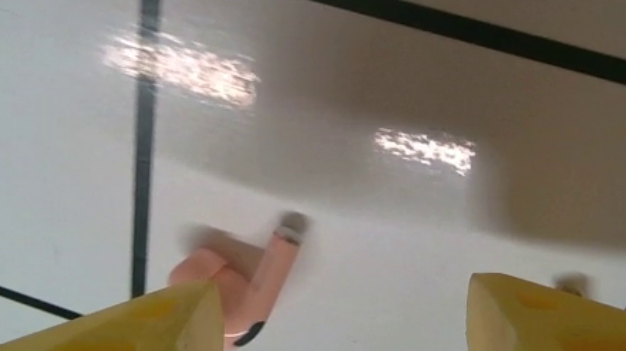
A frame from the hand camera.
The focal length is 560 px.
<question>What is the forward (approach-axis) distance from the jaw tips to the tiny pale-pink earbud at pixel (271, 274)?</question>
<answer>1.4 cm</answer>
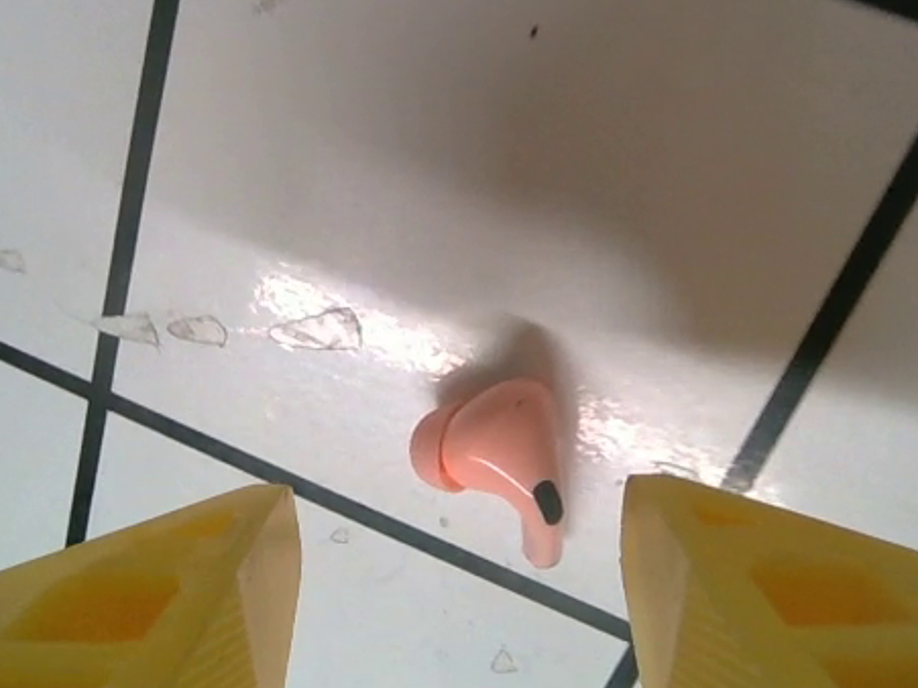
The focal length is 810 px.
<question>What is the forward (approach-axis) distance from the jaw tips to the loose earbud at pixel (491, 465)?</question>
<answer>1.1 cm</answer>
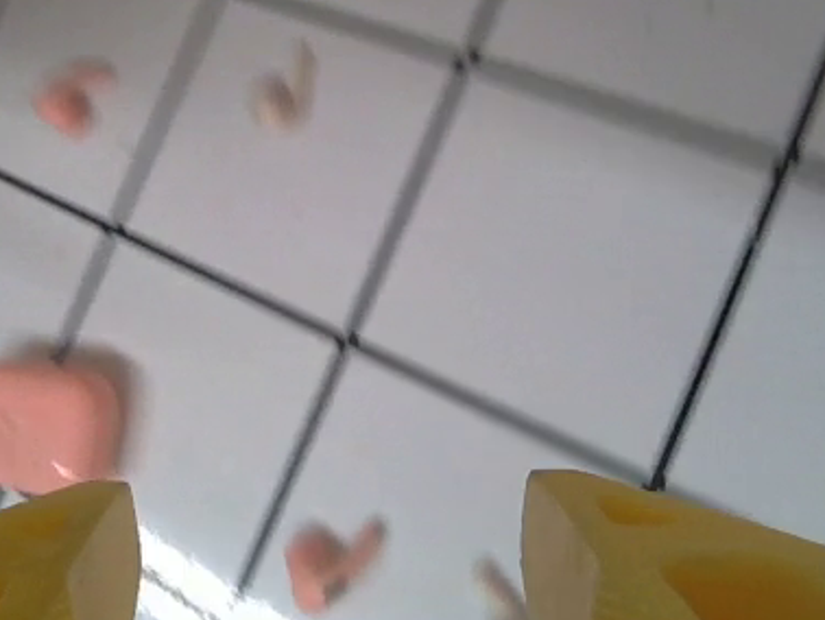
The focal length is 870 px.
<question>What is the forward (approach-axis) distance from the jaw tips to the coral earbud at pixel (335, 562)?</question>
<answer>12.4 cm</answer>
